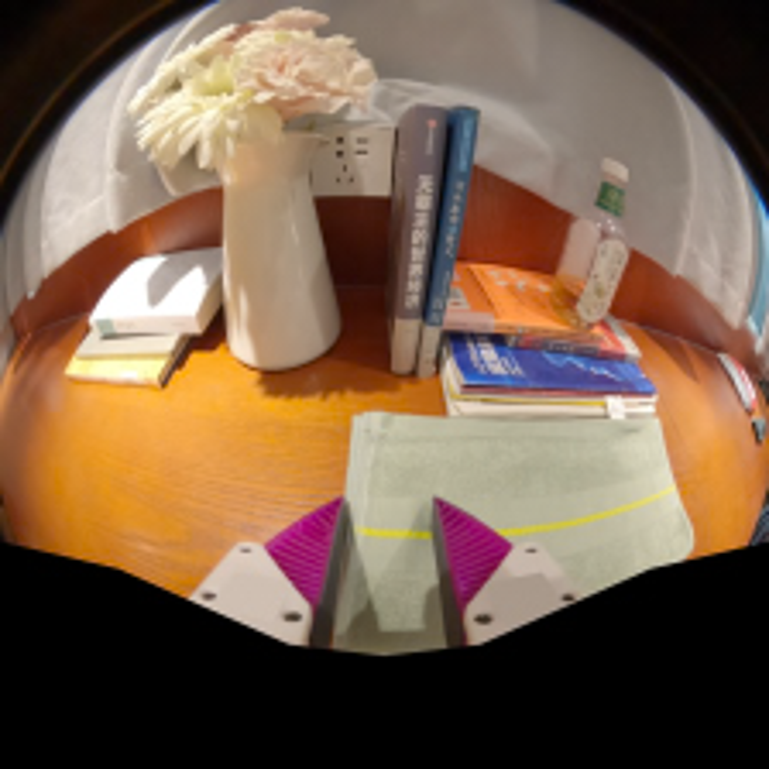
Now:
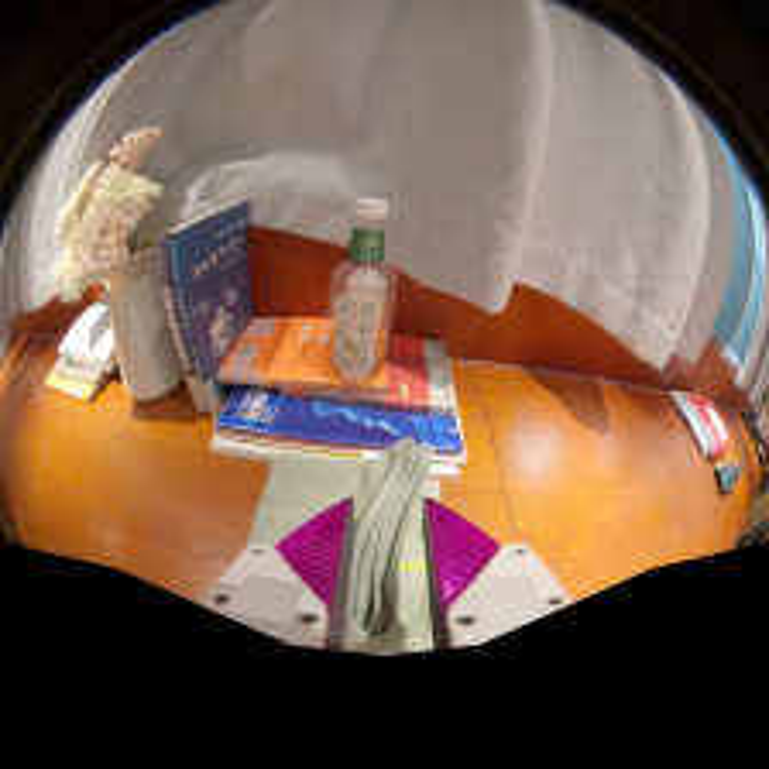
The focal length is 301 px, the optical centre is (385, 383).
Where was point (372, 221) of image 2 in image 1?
[617, 180]
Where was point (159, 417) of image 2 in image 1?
[326, 388]
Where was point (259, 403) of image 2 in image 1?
[489, 354]
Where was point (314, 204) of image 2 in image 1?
[512, 146]
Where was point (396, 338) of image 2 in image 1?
hidden
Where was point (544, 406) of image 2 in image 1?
[664, 359]
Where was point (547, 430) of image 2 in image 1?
[674, 378]
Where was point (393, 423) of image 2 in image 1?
[609, 370]
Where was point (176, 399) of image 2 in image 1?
[345, 362]
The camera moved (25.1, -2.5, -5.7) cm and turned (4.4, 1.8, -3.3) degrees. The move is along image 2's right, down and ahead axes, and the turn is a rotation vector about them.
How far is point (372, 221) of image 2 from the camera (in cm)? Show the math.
Same point in image 1: (617, 180)
Lens distortion: too large to triangulate
Depth ~ 24.4 cm
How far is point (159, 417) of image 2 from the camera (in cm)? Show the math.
Same point in image 1: (326, 388)
Lens distortion: too large to triangulate
Depth ~ 33.0 cm
